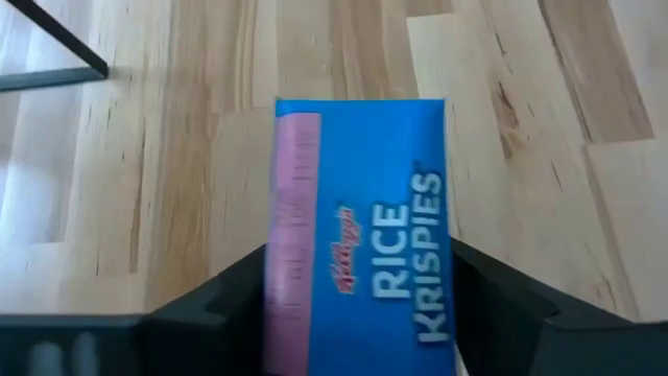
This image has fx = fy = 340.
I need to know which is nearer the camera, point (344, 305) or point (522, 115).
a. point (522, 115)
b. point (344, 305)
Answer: b
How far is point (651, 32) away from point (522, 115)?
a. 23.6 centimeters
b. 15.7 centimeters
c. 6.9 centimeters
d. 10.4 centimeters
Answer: d
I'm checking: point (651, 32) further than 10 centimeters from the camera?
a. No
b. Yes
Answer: b
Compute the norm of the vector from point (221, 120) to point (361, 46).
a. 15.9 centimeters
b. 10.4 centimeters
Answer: b
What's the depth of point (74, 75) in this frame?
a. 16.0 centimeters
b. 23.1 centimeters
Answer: b
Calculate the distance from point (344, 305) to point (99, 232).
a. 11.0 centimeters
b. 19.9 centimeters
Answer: b
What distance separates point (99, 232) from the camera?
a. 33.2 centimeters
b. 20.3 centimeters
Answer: b
